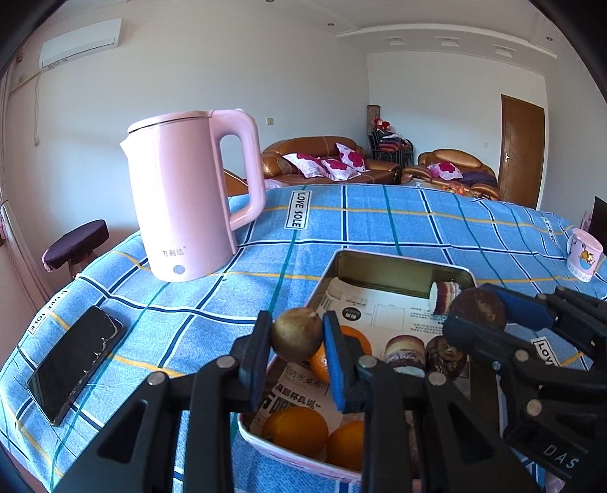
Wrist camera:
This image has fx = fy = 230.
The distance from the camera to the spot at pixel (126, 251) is 0.31 m.
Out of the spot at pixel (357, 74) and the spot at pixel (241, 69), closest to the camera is the spot at pixel (241, 69).
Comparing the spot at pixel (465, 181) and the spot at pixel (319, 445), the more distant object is the spot at pixel (465, 181).
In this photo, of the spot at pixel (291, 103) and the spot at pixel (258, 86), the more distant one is the spot at pixel (291, 103).
